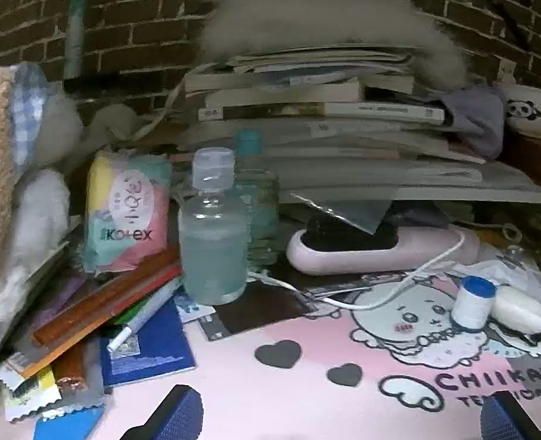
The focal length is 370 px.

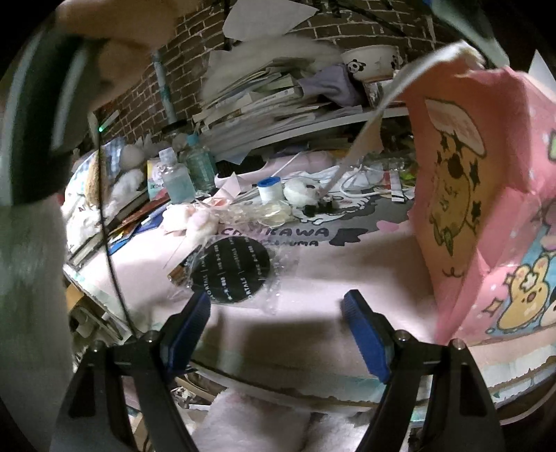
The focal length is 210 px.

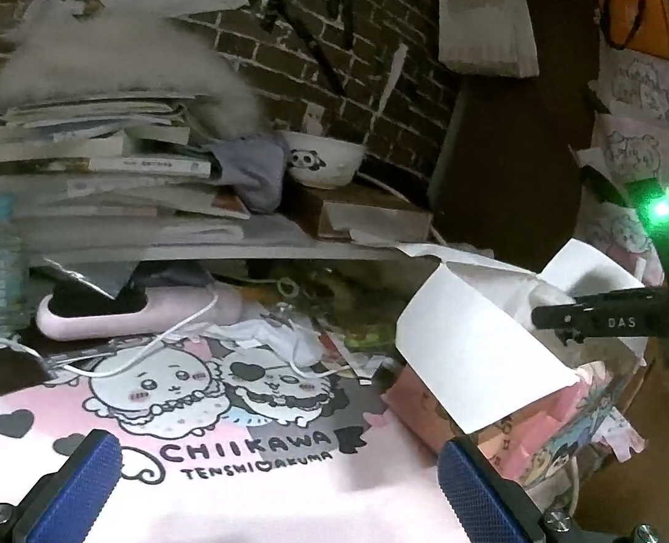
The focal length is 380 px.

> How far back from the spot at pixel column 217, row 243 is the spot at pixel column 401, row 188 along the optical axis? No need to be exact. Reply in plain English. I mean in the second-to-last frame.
It's 4 cm farther away.
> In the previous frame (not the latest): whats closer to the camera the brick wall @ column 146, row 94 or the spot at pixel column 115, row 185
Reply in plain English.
The spot at pixel column 115, row 185 is nearer the lens.
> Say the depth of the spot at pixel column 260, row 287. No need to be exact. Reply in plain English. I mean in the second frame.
The camera is 15 cm from the spot at pixel column 260, row 287.
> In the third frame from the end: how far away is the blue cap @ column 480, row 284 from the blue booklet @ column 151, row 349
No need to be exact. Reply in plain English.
It's about 23 cm.
